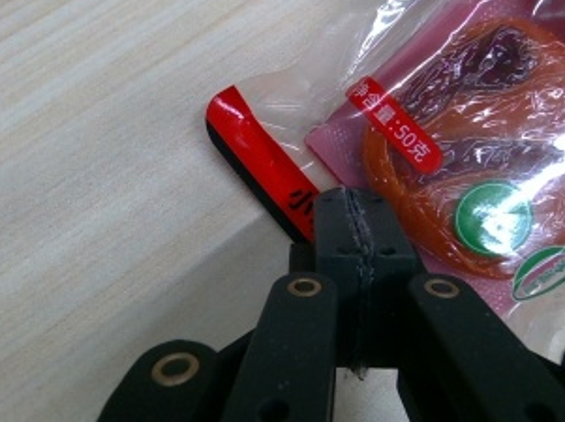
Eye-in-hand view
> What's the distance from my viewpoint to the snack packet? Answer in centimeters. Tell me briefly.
That's 8.9 centimeters.
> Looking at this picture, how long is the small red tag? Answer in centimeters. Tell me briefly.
My estimate is 2.7 centimeters.
